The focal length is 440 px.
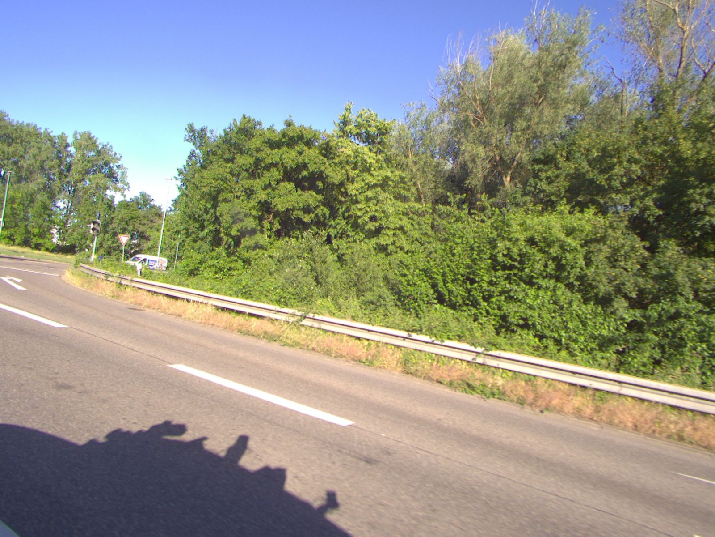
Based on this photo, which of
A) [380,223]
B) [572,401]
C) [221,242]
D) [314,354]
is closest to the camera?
[572,401]

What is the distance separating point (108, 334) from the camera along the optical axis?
792 cm

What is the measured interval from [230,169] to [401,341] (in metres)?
21.2

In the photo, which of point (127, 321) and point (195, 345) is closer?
point (195, 345)

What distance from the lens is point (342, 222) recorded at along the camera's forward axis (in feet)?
86.9

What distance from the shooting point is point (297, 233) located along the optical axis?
2435cm

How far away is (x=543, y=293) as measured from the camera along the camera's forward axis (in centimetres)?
1134

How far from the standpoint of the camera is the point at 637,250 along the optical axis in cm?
1127

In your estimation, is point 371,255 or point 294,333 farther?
point 371,255

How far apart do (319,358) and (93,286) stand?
10.7 meters

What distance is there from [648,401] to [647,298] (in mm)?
5958

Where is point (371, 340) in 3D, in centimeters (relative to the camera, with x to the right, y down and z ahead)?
(29, 149, 942)

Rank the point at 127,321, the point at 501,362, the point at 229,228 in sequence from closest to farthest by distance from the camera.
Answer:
the point at 501,362 < the point at 127,321 < the point at 229,228

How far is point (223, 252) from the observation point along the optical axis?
25492 millimetres

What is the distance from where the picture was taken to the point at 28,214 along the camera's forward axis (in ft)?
256

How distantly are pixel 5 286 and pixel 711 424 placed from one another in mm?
17166

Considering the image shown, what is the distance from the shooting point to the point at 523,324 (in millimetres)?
11307

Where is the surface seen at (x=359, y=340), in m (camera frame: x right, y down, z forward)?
(0.05, 1.55, 9.81)

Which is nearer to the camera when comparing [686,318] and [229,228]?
[686,318]

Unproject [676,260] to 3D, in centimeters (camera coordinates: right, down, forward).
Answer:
(765, -18, 1085)

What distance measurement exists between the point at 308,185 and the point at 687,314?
20151 mm

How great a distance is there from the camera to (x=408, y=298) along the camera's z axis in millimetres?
12975

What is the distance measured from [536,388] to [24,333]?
28.2 feet
